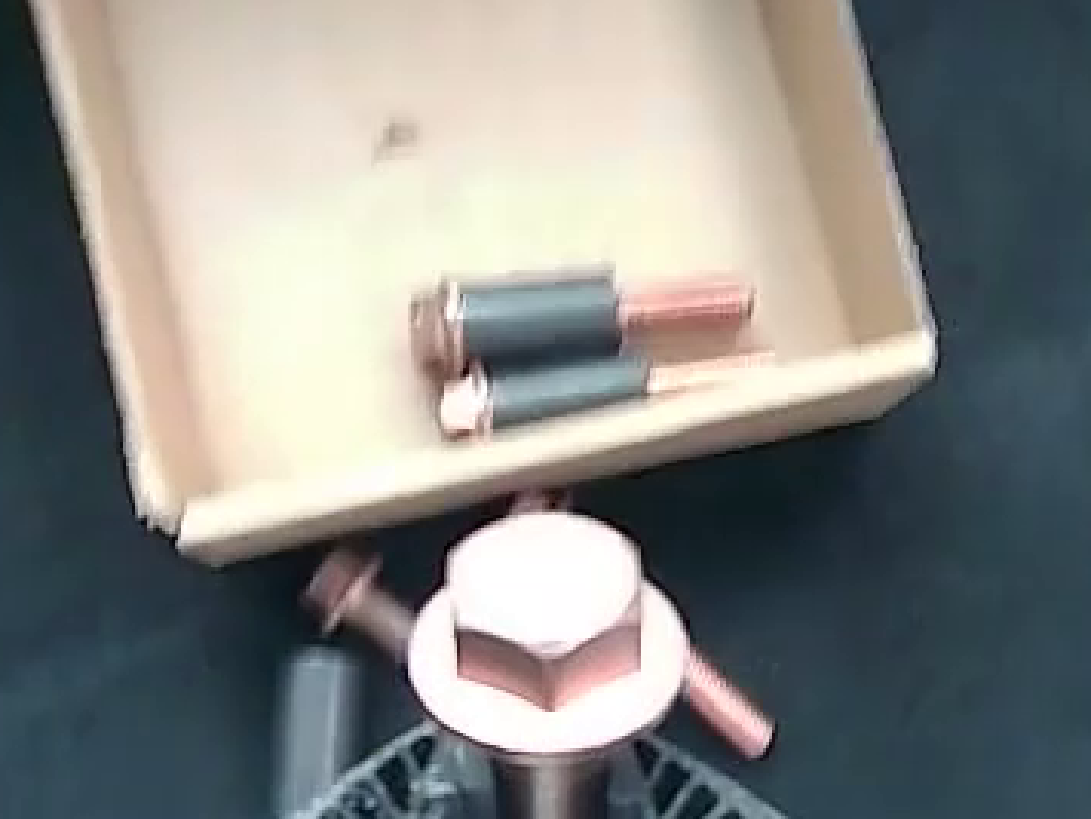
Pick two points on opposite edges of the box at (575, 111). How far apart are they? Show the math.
True span ≈ 15.9 cm
Opposite edges: (81, 215), (858, 52)
Span in pixels = √((858 − 81)² + (215 − 52)²) = 794 px
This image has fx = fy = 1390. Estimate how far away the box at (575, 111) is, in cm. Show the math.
Distance from the camera = focal length × true span ÷ span in pixels = 1390 × 15.9 ÷ 794 = 27.8 cm
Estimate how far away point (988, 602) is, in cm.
31.0
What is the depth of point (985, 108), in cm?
33.0
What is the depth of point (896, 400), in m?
0.30
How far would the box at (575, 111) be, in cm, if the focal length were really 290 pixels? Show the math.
Distance from the camera = focal length × true span ÷ span in pixels = 290 × 15.9 ÷ 794 = 5.8 cm
